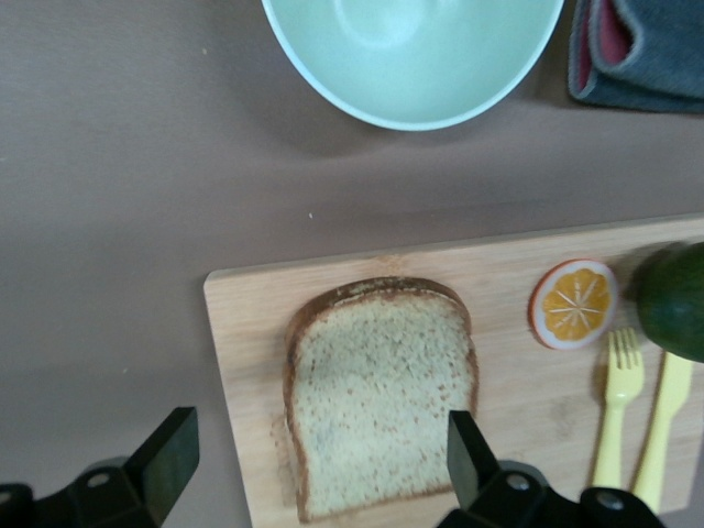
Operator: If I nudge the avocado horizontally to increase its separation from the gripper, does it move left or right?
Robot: right
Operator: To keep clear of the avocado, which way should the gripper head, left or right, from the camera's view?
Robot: left
